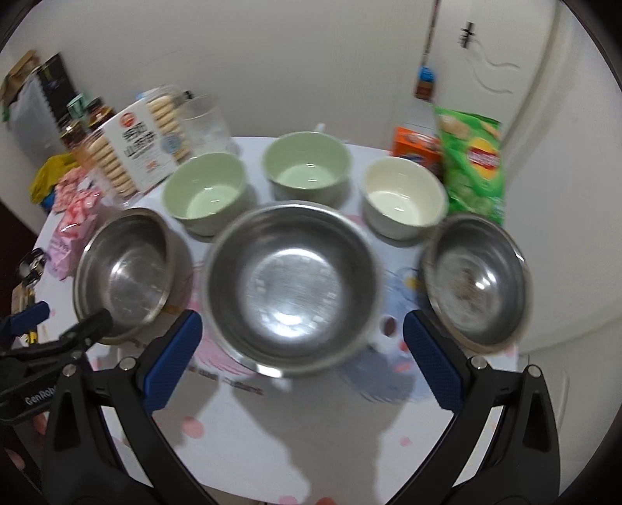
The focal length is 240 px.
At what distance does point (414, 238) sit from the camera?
305 millimetres

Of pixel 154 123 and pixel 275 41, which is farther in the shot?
pixel 275 41

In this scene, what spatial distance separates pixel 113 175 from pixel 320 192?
1.135 ft

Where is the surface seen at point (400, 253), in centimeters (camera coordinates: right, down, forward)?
(13.1, 1.3, 29.5)

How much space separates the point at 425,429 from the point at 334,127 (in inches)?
42.44

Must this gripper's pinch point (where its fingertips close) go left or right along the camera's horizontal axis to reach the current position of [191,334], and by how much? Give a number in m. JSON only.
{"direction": "left", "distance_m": 0.049}

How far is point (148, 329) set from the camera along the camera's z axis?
238 millimetres

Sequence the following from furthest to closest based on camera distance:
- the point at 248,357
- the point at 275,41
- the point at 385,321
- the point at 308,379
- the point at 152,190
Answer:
the point at 275,41 > the point at 152,190 > the point at 385,321 > the point at 308,379 > the point at 248,357

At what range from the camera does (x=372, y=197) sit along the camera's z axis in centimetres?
33.7

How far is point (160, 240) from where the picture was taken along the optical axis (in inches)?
10.75

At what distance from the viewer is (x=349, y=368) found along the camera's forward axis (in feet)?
0.76

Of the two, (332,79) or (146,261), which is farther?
(332,79)

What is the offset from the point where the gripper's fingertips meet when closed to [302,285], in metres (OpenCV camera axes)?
(0.000, 0.012, 0.148)

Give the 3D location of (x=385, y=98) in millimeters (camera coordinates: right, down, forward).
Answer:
(339, -585, 792)

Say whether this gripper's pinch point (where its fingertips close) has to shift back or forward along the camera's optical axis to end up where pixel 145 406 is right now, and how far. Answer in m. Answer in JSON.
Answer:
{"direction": "back", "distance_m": 0.079}

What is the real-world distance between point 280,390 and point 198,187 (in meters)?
0.30

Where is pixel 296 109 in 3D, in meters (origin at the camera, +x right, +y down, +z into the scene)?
(-0.019, -0.579, 0.915)

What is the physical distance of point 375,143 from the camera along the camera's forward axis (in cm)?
100.8

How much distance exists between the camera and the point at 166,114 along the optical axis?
316 mm

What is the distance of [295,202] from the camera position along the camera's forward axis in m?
0.27

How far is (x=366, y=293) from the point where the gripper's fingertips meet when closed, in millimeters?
120

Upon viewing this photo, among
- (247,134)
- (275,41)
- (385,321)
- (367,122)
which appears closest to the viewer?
(385,321)

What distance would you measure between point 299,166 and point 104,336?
36.8cm

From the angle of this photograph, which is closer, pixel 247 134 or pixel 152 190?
pixel 152 190

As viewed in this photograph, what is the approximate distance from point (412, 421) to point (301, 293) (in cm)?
20.7

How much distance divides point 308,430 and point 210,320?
158mm

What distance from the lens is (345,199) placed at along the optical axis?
337 millimetres
